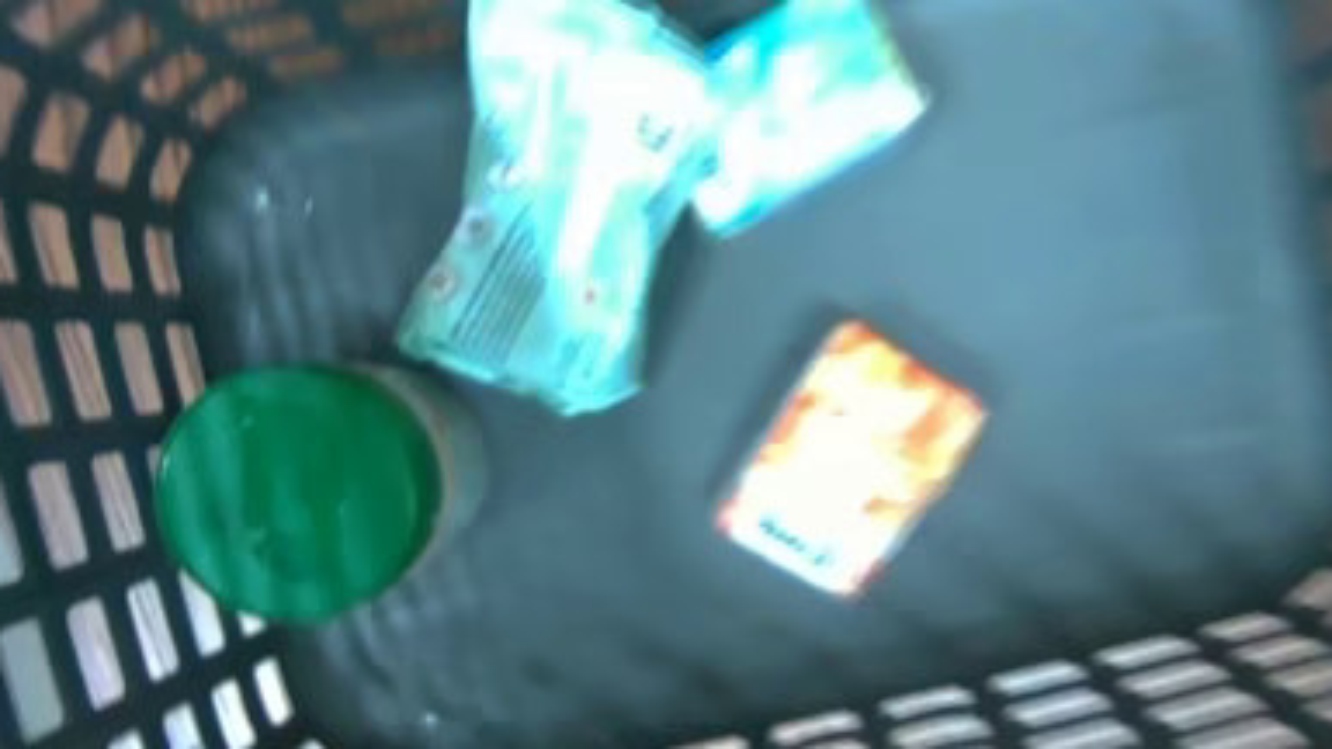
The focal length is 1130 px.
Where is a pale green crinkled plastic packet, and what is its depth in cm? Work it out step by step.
Pixel: (587, 74)
Edges: (468, 171), (678, 215)
Size in pixels = sqrt((678 - 468)^2 + (215 - 171)^2) = 215 px
Physical size: about 6.3 cm
Distance = focal length * physical size / size in pixels = 1130 * 6.3 / 215 = 33.1 cm
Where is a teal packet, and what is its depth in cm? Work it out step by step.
Pixel: (809, 78)
Edges: (741, 28), (832, 179)
Size in pixels = sqrt((832 - 741)^2 + (179 - 28)^2) = 176 px
Physical size: about 5.1 cm
Distance = focal length * physical size / size in pixels = 1130 * 5.1 / 176 = 32.7 cm
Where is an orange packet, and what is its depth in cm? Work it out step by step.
Pixel: (872, 435)
Edges: (788, 566), (919, 362)
Size in pixels = sqrt((919 - 788)^2 + (566 - 362)^2) = 242 px
Physical size: about 7.4 cm
Distance = focal length * physical size / size in pixels = 1130 * 7.4 / 242 = 34.6 cm
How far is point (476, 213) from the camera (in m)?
0.333
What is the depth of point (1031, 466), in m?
0.380
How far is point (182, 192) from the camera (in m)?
0.340
